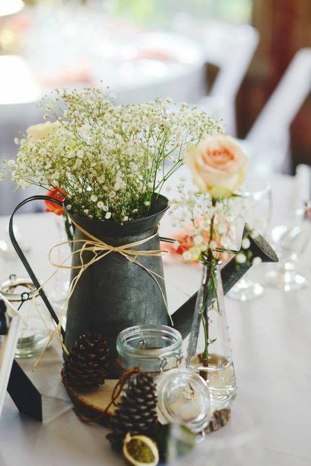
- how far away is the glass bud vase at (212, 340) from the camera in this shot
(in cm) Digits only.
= 114.5
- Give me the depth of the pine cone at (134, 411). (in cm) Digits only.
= 107.4
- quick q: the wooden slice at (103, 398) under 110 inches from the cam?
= yes
